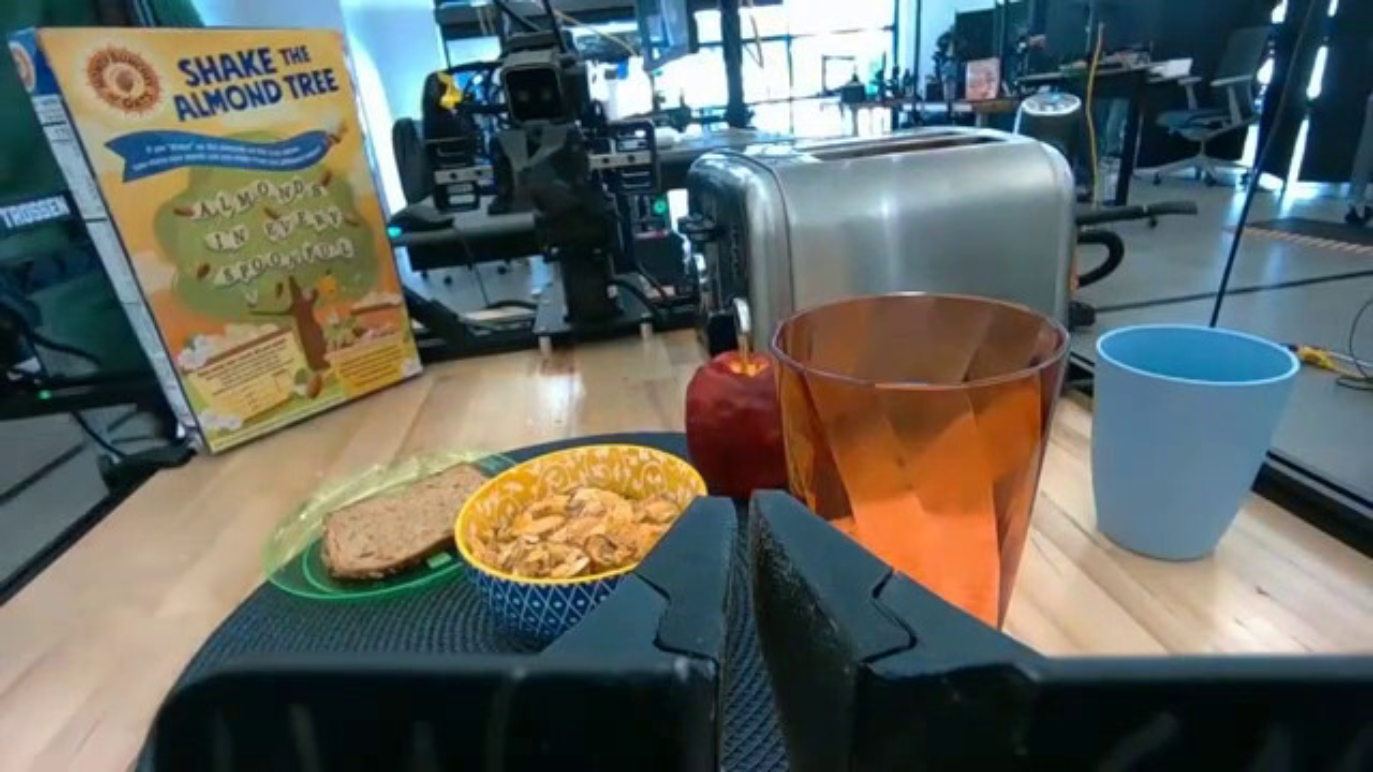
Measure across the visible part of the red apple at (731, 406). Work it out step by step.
Actual span ≈ 8.6 cm
Opposite edges: (726, 352), (741, 495)
Apparent span = √((741 - 726)² + (495 - 352)²) = 144 px
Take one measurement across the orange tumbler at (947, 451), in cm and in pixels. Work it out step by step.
Actual span ≈ 8.1 cm
Opposite edges: (781, 413), (1040, 473)
Apparent span = √((1040 - 781)² + (473 - 413)²) = 266 px
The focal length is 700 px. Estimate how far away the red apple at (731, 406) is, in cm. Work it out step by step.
Distance = focal length · actual span / apparent span = 700 · 8.6 / 144 = 41.8 cm
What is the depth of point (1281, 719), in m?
0.035
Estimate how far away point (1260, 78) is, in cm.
445.6
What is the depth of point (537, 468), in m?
0.377
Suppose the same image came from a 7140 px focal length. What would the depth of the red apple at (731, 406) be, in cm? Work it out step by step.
Distance = focal length · actual span / apparent span = 7140 · 8.6 / 144 = 426.4 cm
